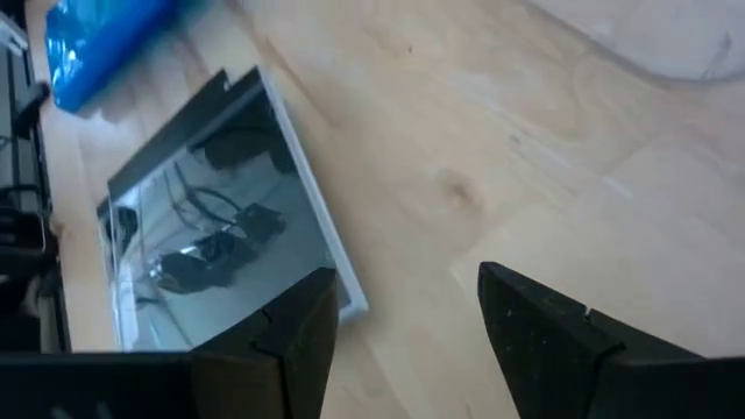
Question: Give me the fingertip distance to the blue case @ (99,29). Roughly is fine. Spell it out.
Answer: Thirty-three centimetres

